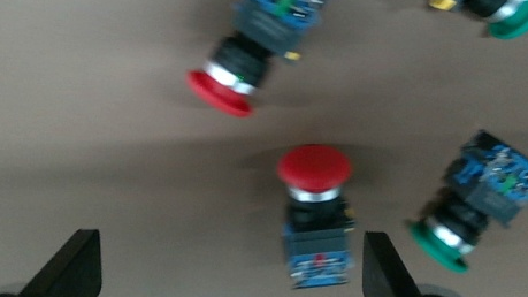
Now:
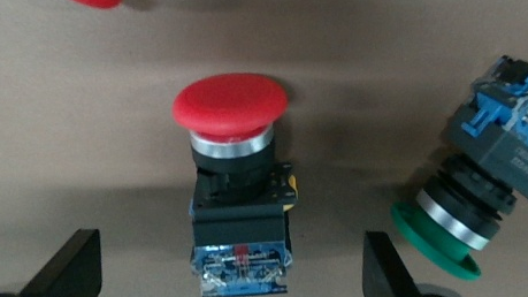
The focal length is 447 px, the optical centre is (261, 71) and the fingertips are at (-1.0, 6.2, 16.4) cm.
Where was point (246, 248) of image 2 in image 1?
[322, 255]
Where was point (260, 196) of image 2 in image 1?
[331, 223]
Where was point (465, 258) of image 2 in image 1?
[457, 260]
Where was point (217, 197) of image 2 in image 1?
[307, 225]
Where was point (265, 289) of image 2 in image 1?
[333, 281]
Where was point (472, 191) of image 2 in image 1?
[461, 218]
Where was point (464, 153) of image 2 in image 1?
[456, 193]
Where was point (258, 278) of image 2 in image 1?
[329, 274]
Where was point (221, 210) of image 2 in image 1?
[308, 233]
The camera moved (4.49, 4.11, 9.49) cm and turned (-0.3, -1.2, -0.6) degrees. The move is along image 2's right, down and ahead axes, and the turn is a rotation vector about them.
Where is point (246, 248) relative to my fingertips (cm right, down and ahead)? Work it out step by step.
In image 1: (322, 255)
Lens distortion: small
Corrected for the turn = (322, 255) rotated by (0.3, 1.2, 0.6) degrees = (330, 254)
Shift in x = 330 − 246 = 84 px
Pixels from centre = 330 − 261 = 69 px
Depth = (focal length × move right − pixels from centre × move ahead) / shift = (447 × 4.49 − 69 × 9.49) / 84 = (2007.03 − 654.81) / 84 = 1352.22 / 84 = 16.1 cm
Right of the camera = (x − centre x) × depth / focal length = (246 − 261) × 16.1 / 447 = -0.5 cm
Down from the camera = (y − centre y) × depth / focal length = (248 − 71) × 16.1 / 447 = 6.4 cm
Offset = (right, down, depth) − fingertips = (-0.5, 6.4, 16.1) − (-1.0, 6.2, 16.4) = (0.5, 0.2, -0.3) cm
Would closing now pinch that exact spot? yes
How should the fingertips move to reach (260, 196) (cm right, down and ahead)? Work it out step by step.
In image 1: (331, 223)
Lens distortion: small
Corrected for the turn = (331, 223) rotated by (0.3, 1.2, 0.6) degrees = (339, 222)
Shift in x = 339 − 260 = 79 px
Pixels from centre = 339 − 261 = 78 px
Depth = (focal length × move right − pixels from centre × move ahead) / shift = (447 × 4.49 − 78 × 9.49) / 79 = (2007.03 − 740.22) / 79 = 1266.81 / 79 = 16.0 cm
Right of the camera = (x − centre x) × depth / focal length = (260 − 261) × 16.0 / 447 = 0.0 cm
Down from the camera = (y − centre y) × depth / focal length = (196 − 71) × 16.0 / 447 = 4.5 cm
Offset = (right, down, depth) − fingertips = (0.0, 4.5, 16.0) − (-1.0, 6.2, 16.4) = (1.0, -1.7, -0.4) cm
Would closing now pinch that exact spot? maybe
